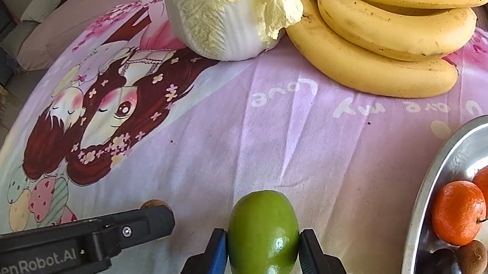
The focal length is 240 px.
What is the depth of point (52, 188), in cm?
20.5
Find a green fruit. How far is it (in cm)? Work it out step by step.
Position in the image: (263, 237)
Opposite edges: (227, 244), (298, 244)
Apparent span = 298 - 227 = 71 px
Real span: about 3.3 cm
Distance from the camera = focal length * real span / apparent span = 240 * 3.3 / 71 = 11.2 cm
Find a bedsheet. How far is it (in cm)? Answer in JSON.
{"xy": [131, 119], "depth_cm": 21.6}
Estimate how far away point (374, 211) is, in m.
0.140
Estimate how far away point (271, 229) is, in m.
0.105
